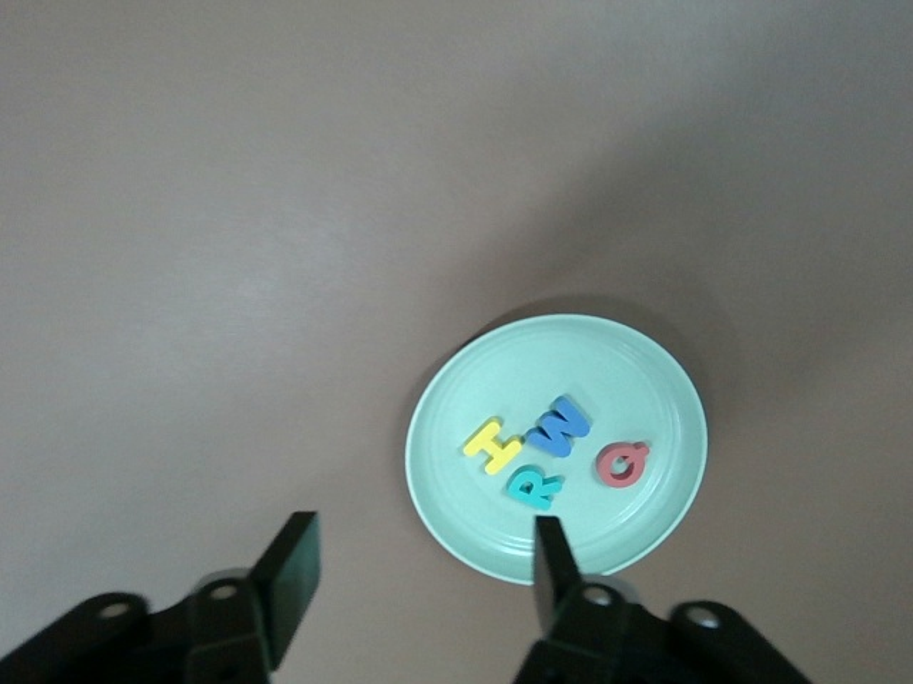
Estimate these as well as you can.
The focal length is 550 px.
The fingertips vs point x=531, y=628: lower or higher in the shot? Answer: higher
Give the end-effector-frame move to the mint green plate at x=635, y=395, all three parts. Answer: right 12.9 centimeters / up 1.1 centimeters / forward 21.4 centimeters
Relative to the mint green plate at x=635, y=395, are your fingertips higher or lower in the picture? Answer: lower
